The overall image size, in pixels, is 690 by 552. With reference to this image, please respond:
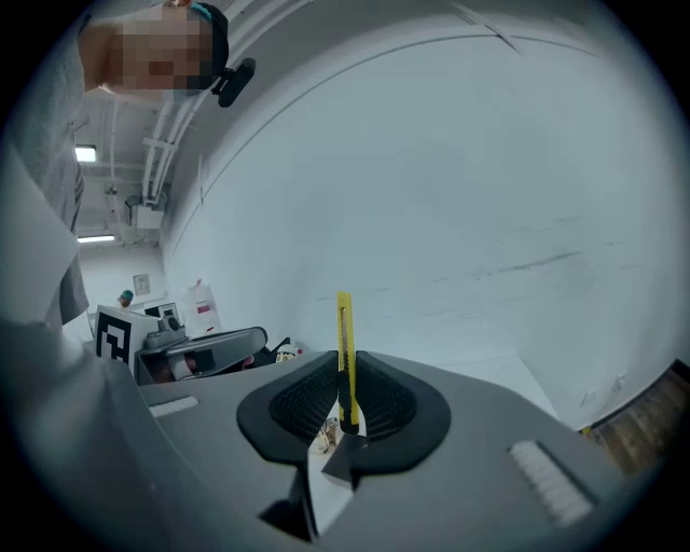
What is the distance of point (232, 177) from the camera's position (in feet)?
3.188

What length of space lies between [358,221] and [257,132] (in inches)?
40.41

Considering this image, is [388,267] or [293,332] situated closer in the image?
[388,267]

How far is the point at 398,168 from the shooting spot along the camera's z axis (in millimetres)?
495

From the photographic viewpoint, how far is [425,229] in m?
0.483

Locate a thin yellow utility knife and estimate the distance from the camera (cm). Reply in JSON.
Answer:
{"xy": [345, 345], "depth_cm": 10.3}

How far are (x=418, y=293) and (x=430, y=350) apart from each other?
215 mm

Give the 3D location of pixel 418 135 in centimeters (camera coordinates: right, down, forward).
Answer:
(25.7, -47.9, 44.2)

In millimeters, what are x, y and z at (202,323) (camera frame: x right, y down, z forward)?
(-1365, 498, 1212)

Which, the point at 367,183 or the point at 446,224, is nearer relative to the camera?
the point at 446,224

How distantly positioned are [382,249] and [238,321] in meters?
1.198

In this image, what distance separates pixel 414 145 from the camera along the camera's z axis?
456 millimetres

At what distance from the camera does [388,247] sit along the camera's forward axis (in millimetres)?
544

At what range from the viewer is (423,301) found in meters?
0.507

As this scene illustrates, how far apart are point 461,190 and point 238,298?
1382 mm

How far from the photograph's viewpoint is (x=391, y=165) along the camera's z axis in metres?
0.502

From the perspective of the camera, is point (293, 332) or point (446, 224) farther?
point (293, 332)

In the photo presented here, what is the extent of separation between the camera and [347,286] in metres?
0.632
